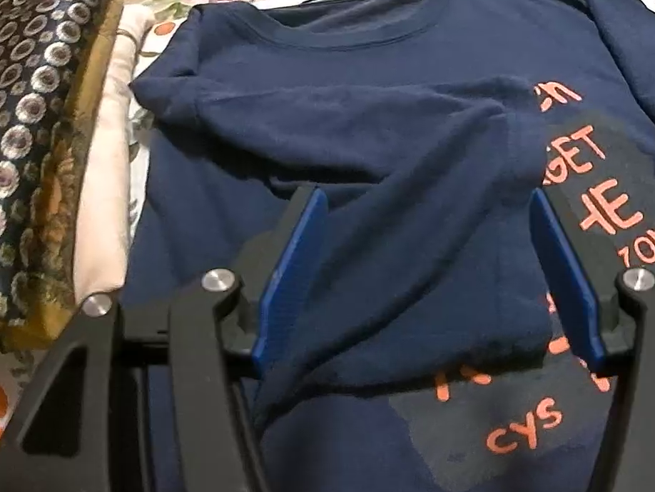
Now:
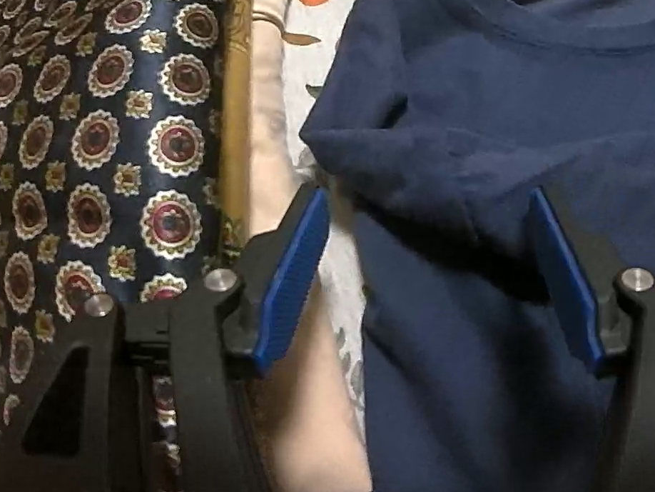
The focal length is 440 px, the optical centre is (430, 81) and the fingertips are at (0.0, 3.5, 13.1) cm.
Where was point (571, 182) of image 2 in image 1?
[271, 104]
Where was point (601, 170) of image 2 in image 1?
[293, 100]
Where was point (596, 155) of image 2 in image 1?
[293, 94]
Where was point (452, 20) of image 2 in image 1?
[237, 36]
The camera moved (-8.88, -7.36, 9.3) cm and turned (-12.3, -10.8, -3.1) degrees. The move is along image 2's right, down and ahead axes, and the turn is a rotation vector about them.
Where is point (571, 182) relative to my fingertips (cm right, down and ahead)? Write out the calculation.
Same point in image 1: (271, 104)
Lens distortion: too large to triangulate
Estimated depth ≈ 14.2 cm
Right of the camera ≈ 4.8 cm
Down from the camera ≈ 3.4 cm
From the fingertips = (right, down, depth) - fingertips = (4.8, 3.4, 14.2) - (0.0, 3.5, 13.1) = (4.8, -0.1, 1.1) cm
Between the fingers? maybe
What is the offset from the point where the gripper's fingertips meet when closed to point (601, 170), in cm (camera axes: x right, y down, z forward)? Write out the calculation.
Same point in image 1: (293, 100)
Lens distortion: too large to triangulate
Estimated depth ≈ 14.8 cm
Right of the camera ≈ 6.2 cm
Down from the camera ≈ 3.2 cm
From the fingertips = (right, down, depth) - fingertips = (6.2, 3.2, 14.8) - (0.0, 3.5, 13.1) = (6.2, -0.3, 1.7) cm
Between the fingers? no
